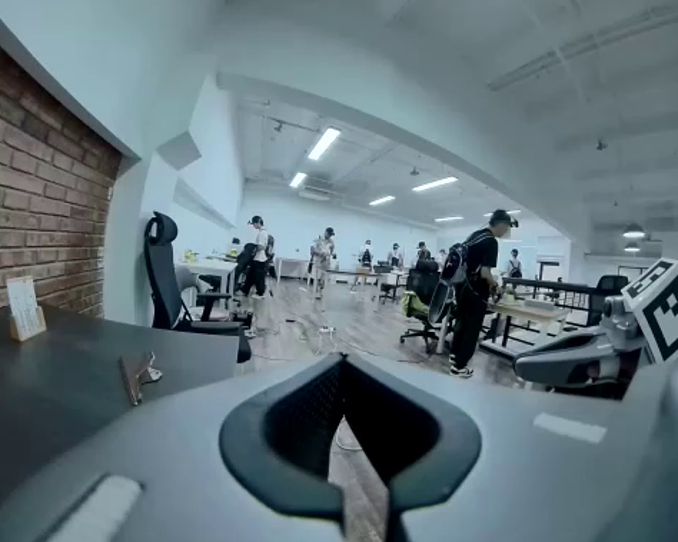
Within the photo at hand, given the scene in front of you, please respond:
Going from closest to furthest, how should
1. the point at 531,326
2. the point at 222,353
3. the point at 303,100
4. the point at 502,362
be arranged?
the point at 222,353 < the point at 303,100 < the point at 502,362 < the point at 531,326

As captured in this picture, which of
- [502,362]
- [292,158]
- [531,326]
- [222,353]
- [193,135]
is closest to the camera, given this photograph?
[222,353]

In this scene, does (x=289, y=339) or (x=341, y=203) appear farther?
(x=341, y=203)

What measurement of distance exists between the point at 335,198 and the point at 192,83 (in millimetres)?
3979

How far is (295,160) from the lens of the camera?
4260mm

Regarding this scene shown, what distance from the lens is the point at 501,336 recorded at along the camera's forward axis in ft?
8.484

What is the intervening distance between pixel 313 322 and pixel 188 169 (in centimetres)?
244.4

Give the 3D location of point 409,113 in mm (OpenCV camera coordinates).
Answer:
(582, -1285, 1462)

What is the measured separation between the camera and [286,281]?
5211 millimetres

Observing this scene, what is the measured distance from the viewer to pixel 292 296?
14.540ft

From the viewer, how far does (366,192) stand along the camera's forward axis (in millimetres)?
4538

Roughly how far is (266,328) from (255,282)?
1429 millimetres

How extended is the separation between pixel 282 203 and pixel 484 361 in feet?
14.991

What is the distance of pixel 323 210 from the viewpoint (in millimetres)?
4729

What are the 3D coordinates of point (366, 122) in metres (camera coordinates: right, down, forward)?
(0.214, -1.146, 1.439)

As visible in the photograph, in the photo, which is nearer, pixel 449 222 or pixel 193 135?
pixel 193 135

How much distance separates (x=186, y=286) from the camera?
60.69 inches

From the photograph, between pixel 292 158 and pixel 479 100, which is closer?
pixel 479 100

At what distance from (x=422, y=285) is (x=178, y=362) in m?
2.663

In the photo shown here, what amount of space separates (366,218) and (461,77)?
329.3 centimetres

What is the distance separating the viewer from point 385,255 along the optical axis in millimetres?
4792

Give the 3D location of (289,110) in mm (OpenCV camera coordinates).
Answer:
(-713, -2269, 2568)

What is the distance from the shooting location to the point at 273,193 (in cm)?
447.2
